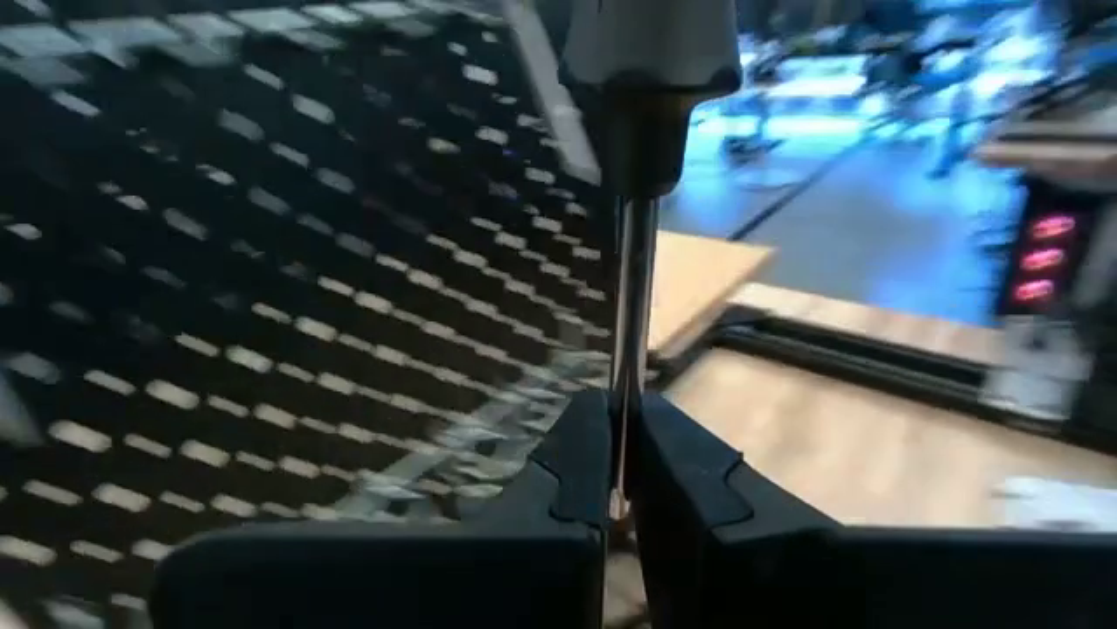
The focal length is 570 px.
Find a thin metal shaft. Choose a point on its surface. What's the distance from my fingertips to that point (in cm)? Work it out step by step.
Where the fingertips would meet: pixel (616, 418), depth ≈ 11.0 cm
Thin metal shaft: pixel (637, 210), depth ≈ 8.1 cm
Forward = object depth - fingertip depth = 8.1 - 11.0 = -2.9 cm
Right of the fingertips ≈ 0.1 cm
Down from the fingertips ≈ -3.5 cm
Total distance = √(forward² + right² + down²) = √((-2.9)² + 0.1² + (-3.5)²) = 4.5 cm
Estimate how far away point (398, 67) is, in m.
0.217
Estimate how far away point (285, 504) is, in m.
0.221
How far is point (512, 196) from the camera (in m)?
0.275
